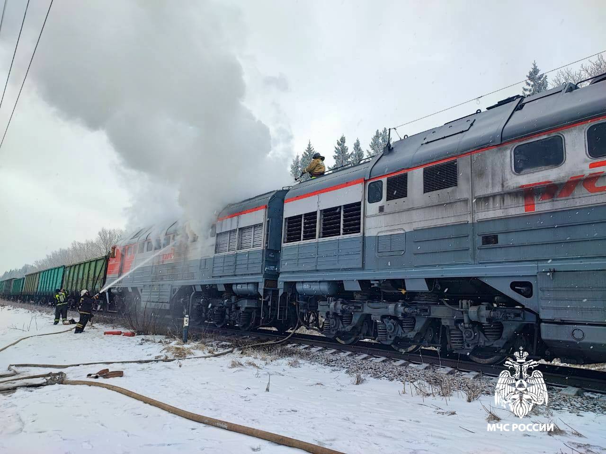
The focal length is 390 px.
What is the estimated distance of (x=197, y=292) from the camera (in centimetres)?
1422

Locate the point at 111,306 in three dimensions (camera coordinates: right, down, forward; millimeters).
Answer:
(-10477, 4339, 21297)

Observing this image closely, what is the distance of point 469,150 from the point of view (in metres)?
6.70

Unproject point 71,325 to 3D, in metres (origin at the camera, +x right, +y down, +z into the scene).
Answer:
(-9.07, 3.87, 15.26)

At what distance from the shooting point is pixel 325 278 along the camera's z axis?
893cm

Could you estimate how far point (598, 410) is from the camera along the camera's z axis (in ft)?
15.1

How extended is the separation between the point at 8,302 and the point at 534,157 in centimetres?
5646

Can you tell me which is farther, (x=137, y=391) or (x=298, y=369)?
(x=298, y=369)

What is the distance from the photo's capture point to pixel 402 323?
24.9 ft

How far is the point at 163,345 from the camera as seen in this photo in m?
9.62

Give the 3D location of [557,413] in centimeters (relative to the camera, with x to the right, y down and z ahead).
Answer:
(297, 218, 455)

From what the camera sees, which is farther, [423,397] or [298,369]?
[298,369]

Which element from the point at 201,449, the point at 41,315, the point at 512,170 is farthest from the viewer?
the point at 41,315

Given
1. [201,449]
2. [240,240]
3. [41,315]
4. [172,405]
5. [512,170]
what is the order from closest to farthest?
1. [201,449]
2. [172,405]
3. [512,170]
4. [240,240]
5. [41,315]

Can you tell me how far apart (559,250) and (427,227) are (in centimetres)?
216

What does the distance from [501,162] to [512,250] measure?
142 centimetres

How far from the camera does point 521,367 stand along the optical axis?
6004 mm

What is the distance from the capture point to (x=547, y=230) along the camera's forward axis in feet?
18.3

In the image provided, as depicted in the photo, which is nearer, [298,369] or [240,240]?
[298,369]

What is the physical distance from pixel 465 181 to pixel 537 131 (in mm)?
1277

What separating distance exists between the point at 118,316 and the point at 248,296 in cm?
1084

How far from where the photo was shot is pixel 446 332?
286 inches

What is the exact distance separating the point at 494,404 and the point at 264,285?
274 inches
